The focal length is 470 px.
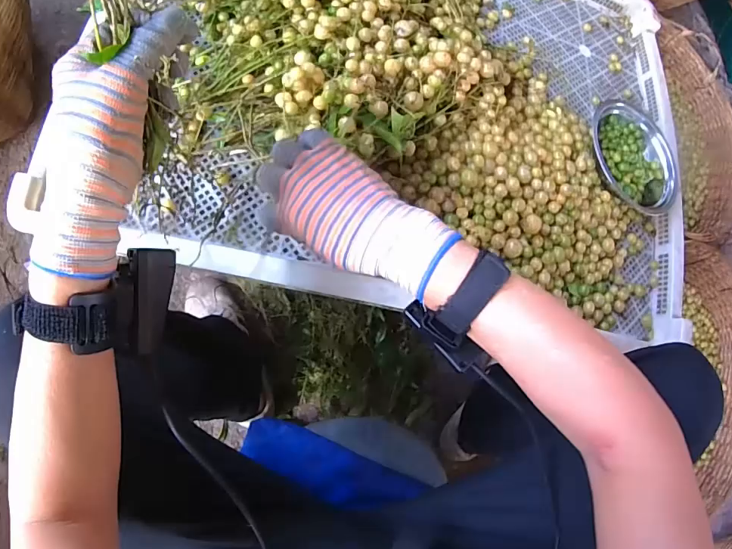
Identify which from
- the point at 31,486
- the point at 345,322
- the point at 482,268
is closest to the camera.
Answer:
the point at 31,486

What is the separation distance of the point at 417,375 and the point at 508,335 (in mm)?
470

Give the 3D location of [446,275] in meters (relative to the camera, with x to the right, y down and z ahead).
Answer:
(0.056, 0.000, 0.322)

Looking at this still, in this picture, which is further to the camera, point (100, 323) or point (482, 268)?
point (482, 268)

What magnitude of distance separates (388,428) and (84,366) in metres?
0.42

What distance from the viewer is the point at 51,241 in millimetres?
196

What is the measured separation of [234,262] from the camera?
407mm

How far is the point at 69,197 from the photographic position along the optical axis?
192 mm

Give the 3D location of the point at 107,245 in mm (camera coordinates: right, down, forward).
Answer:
(-138, -17, 223)

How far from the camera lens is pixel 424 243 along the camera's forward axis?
341 mm

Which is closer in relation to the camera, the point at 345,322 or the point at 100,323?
the point at 100,323

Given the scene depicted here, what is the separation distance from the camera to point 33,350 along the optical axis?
0.21 meters

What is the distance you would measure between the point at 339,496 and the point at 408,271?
0.32 m

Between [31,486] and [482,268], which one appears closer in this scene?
[31,486]

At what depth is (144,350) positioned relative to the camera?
0.871ft

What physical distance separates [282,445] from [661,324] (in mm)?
532

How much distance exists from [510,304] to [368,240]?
4.43 inches

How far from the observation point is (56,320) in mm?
202

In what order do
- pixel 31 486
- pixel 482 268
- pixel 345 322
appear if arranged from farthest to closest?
pixel 345 322 → pixel 482 268 → pixel 31 486

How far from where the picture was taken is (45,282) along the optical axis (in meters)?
0.20

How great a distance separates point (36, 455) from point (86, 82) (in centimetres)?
21.1

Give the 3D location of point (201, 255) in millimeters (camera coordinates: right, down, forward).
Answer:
(-151, -18, 413)

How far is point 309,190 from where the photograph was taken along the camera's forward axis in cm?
34.5
